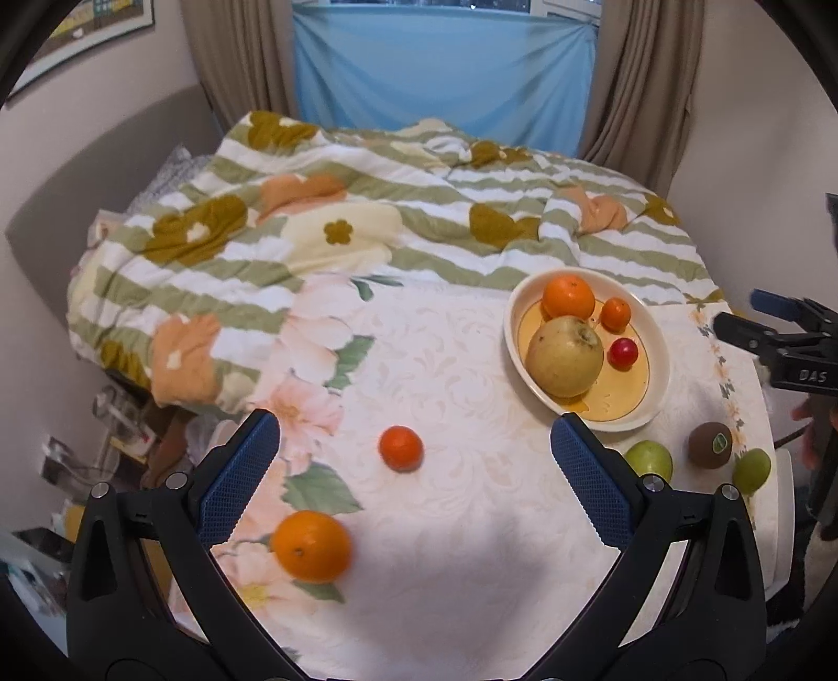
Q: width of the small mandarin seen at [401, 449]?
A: approximately 3.6cm
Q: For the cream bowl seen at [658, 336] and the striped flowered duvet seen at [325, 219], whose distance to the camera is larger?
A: the striped flowered duvet
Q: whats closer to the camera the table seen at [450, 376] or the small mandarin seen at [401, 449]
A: the small mandarin
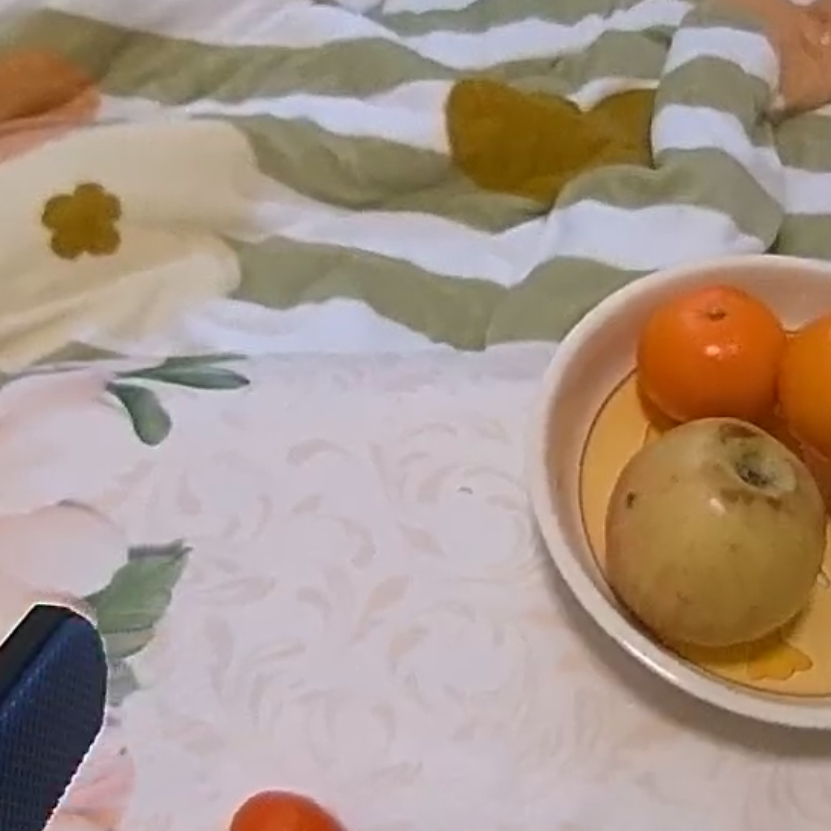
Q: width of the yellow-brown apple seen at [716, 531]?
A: approximately 7.1cm
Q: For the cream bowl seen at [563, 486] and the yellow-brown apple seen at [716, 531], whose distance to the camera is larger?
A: the cream bowl
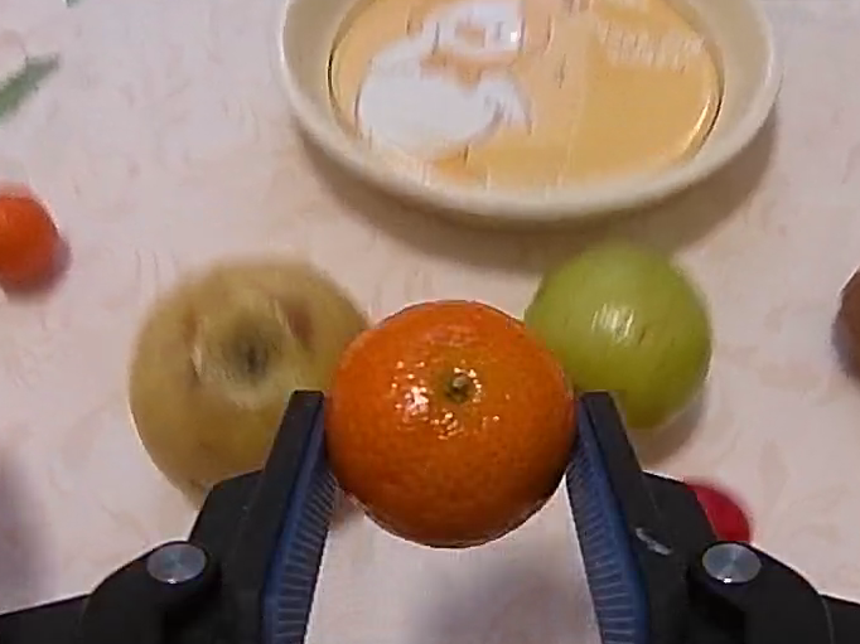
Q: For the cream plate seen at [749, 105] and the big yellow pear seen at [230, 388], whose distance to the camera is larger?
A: the cream plate
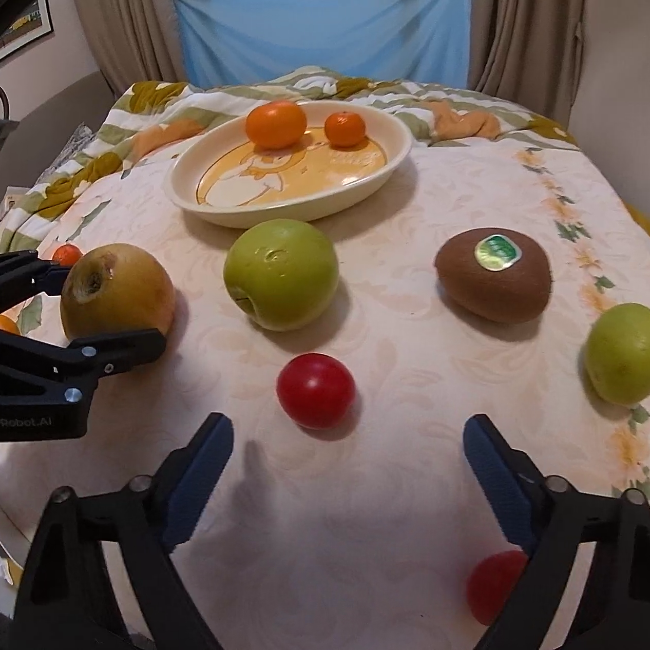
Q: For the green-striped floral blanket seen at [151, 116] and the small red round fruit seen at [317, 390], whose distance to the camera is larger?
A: the green-striped floral blanket
